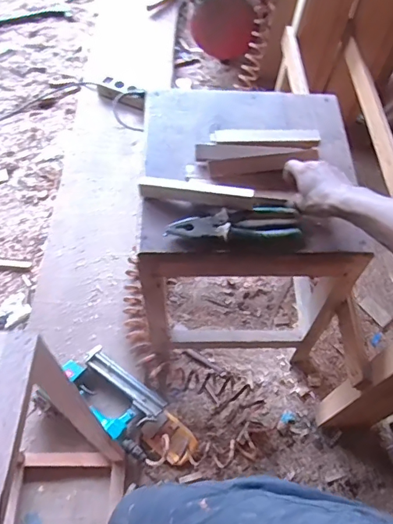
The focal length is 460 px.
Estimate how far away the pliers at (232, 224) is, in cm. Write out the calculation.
Edge pixels: (164, 231), (301, 228)
True span parallel to the image plane: about 20.0 cm
Apparent span = sqrt((301 - 164)^2 + (231 - 228)^2) = 137 px
Distance = focal length * true span / apparent span = 460 * 20.0 / 137 = 67.2 cm
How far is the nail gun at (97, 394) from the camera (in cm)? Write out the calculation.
Edge pixels: (67, 361), (145, 459)
True span parallel to the image plane: about 25.8 cm
Apparent span = sqrt((145 - 67)^2 + (459 - 361)^2) = 125 px
Distance = focal length * true span / apparent span = 460 * 25.8 / 125 = 94.9 cm
